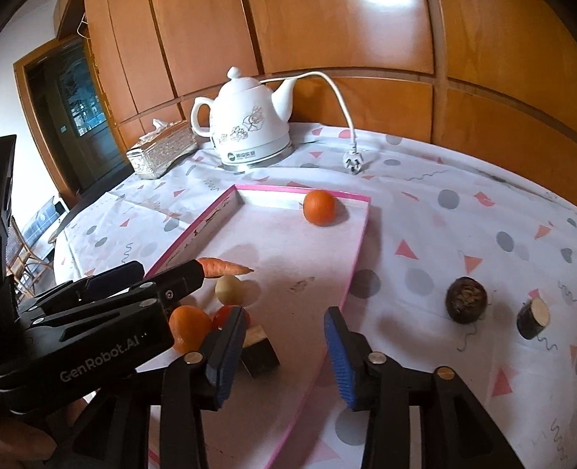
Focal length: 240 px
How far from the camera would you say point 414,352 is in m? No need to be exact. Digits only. 0.15
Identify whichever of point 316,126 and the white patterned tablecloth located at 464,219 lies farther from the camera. point 316,126
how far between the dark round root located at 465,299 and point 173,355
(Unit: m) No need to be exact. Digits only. 0.25
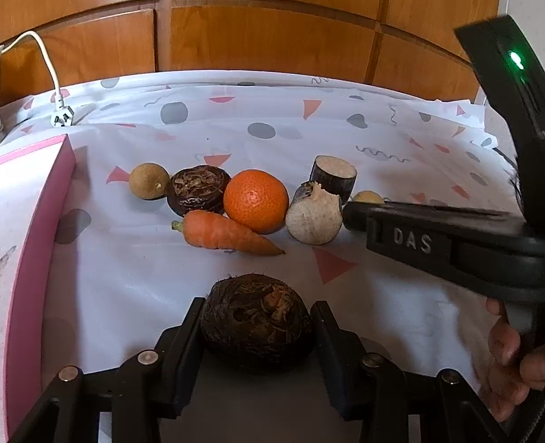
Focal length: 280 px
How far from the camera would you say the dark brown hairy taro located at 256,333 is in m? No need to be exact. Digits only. 0.09
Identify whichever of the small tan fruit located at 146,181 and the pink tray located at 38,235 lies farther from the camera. small tan fruit
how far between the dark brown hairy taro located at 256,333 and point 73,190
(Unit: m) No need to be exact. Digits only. 0.18
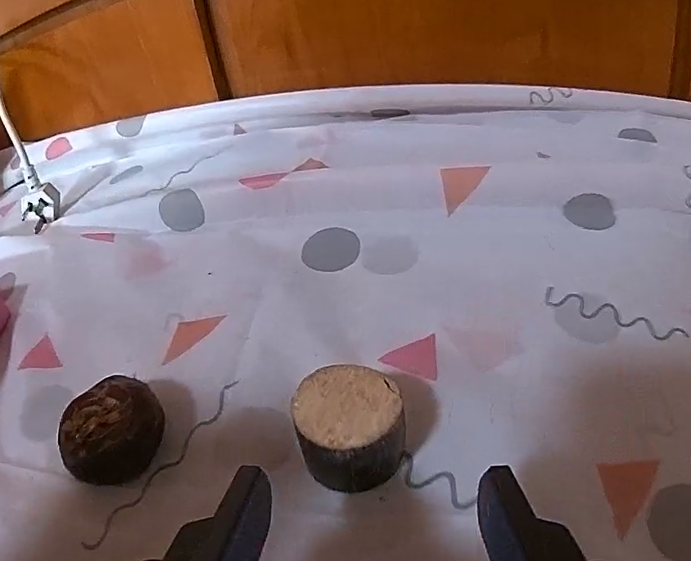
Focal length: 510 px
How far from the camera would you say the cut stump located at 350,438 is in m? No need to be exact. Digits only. 0.14
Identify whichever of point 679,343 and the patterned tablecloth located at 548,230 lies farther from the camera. patterned tablecloth located at 548,230
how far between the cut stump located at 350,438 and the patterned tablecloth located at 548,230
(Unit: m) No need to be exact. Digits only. 0.16
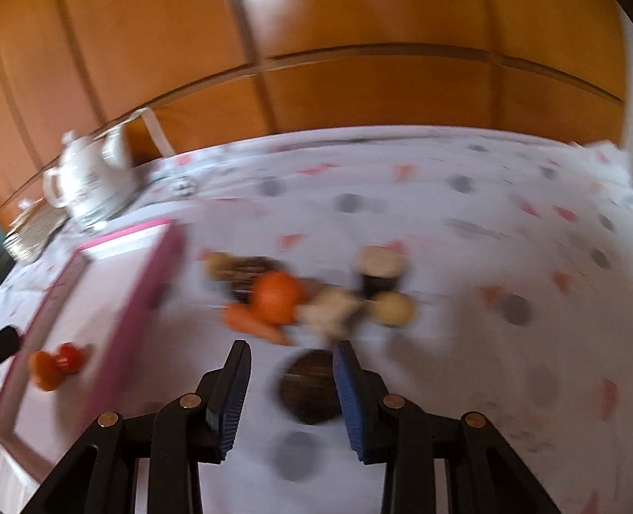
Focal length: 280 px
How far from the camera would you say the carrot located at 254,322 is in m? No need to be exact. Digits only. 0.19
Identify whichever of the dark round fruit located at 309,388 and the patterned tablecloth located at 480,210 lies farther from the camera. patterned tablecloth
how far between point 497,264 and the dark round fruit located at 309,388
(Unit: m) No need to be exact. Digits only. 0.19
